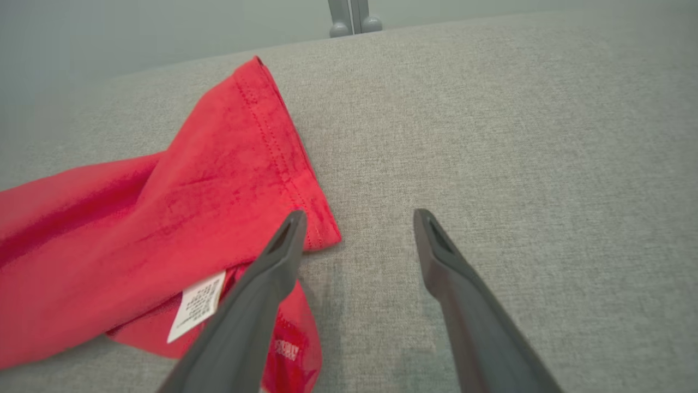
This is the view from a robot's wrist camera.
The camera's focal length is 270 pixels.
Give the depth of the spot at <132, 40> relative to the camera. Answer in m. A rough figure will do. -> 0.55 m
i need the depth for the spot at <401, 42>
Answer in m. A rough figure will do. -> 0.26 m
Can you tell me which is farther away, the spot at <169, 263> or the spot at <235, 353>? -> the spot at <169, 263>
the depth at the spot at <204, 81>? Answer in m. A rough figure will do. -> 0.27 m
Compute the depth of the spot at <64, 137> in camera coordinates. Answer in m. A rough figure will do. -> 0.26 m
